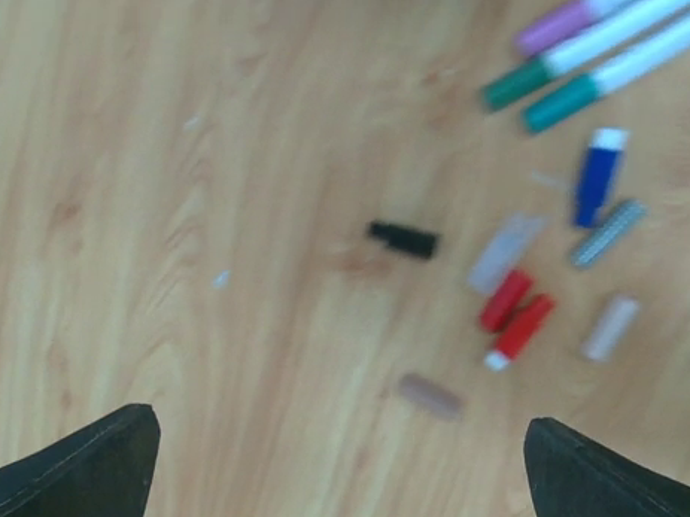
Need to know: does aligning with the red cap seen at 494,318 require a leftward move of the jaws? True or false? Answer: False
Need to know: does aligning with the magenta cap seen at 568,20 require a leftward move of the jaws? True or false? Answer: False
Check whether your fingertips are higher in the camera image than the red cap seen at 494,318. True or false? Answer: False
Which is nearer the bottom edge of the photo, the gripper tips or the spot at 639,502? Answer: The spot at 639,502
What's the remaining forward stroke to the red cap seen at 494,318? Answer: 12.2 cm
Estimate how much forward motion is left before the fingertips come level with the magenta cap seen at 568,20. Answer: 19.3 cm
